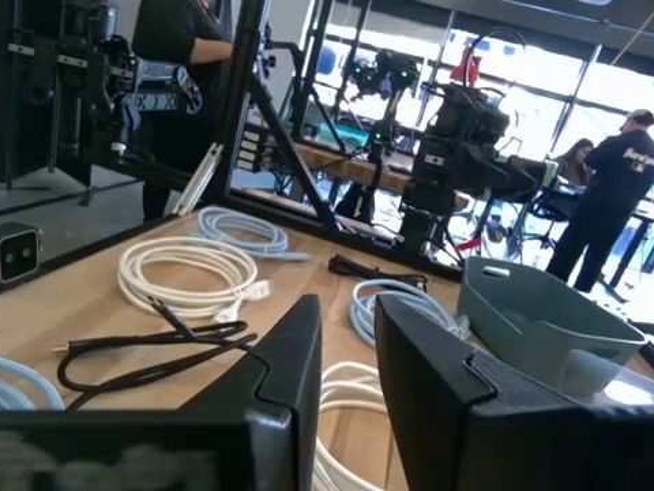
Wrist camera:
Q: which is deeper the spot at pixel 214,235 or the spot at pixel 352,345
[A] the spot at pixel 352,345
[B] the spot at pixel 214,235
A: [B] the spot at pixel 214,235
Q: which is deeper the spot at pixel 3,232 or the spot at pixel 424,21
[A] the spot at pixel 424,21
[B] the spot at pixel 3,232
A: [A] the spot at pixel 424,21
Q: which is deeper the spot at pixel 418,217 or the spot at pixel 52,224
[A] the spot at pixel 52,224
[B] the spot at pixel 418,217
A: [A] the spot at pixel 52,224
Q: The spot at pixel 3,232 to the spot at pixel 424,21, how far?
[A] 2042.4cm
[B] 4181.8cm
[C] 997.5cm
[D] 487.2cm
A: [D] 487.2cm
